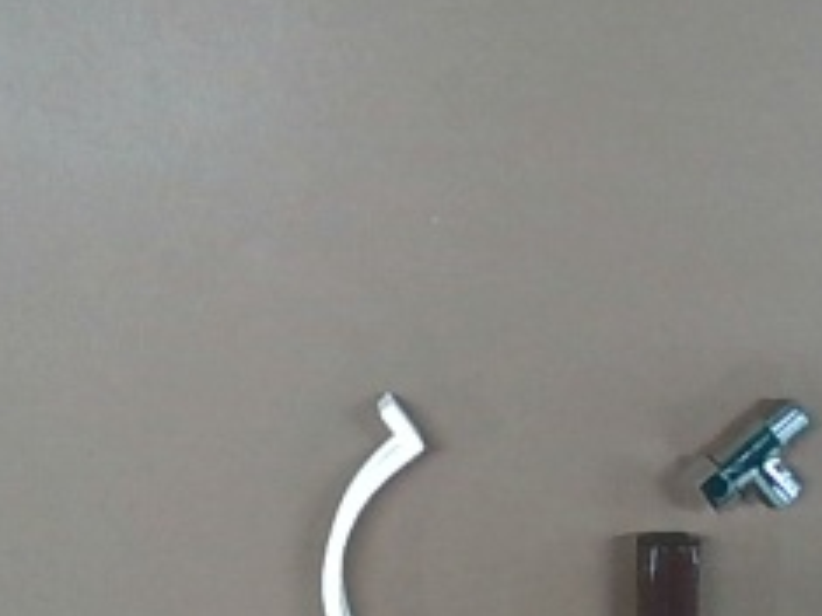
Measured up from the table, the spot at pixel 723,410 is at 0.0 inches.
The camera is 24.4 inches above the table.
